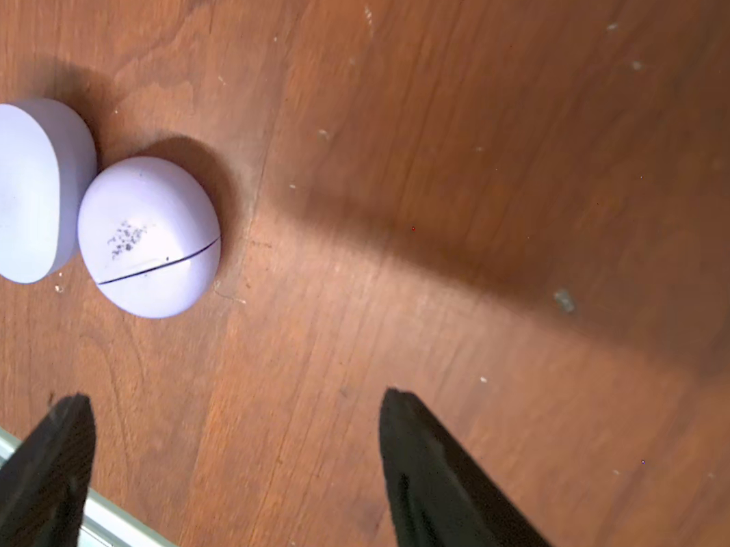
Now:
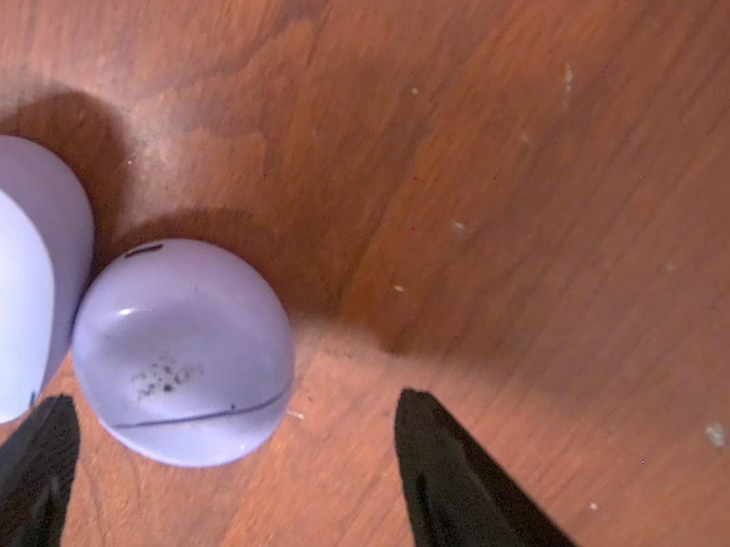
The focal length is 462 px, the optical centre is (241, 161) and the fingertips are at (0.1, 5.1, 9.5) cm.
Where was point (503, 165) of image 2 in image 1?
[342, 82]
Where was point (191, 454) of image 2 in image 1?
[150, 307]
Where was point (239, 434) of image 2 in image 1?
[172, 281]
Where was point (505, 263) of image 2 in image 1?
[360, 157]
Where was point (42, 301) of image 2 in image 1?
[53, 189]
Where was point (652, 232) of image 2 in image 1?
[458, 121]
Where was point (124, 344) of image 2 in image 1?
[103, 219]
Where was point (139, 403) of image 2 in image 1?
[113, 261]
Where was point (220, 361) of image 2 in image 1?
[160, 228]
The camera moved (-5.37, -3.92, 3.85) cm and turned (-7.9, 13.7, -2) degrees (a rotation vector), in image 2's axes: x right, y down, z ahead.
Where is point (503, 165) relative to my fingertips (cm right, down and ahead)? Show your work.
Match in image 1: (342, 82)
Lens distortion: small
Without the rotation = (342, 82) rotated by (7.9, -13.7, 2) degrees = (235, 19)
Disparity in x = 235 - 503 = -268 px
Pixels from centre = 235 - 241 = -6 px
Depth = (focal length * move right - pixels from centre * move ahead) / disparity = (462 * (-5.37) - (-6) * 3.85) / (-268) = (-2480.94 - (-23.1)) / (-268) = -2457.84 / (-268) = 9.2 cm
Right of the camera = (x - centre x) * depth / focal length = (503 - 241) * 9.2 / 462 = 5.2 cm
Down from the camera = (y - centre y) * depth / focal length = (165 - 161) * 9.2 / 462 = 0.1 cm
Offset = (right, down, depth) - fingertips = (5.2, 0.1, 9.2) - (0.1, 5.1, 9.5) = (5.1, -5.0, -0.3) cm
Between the fingers? no
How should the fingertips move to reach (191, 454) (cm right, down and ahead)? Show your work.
Match in image 1: (150, 307)
Lens distortion: small
Without the rotation = (150, 307) rotated by (7.9, -13.7, 2) degrees = (28, 243)
Disparity in y = 243 - 454 = -211 px
Pixels from centre = 243 - 161 = 82 px
Depth = (focal length * move down - pixels from centre * move ahead) / disparity = (462 * (-3.92) - 82 * 3.85) / (-211) = (-1811.04 - 315.7) / (-211) = -2126.74 / (-211) = 10.1 cm
Right of the camera: about -1.1 cm
Down from the camera: about 6.0 cm
Offset = (right, down, depth) - fingertips = (-1.1, 6.0, 10.1) - (0.1, 5.1, 9.5) = (-1.2, 0.9, 0.6) cm
Between the fingers? maybe
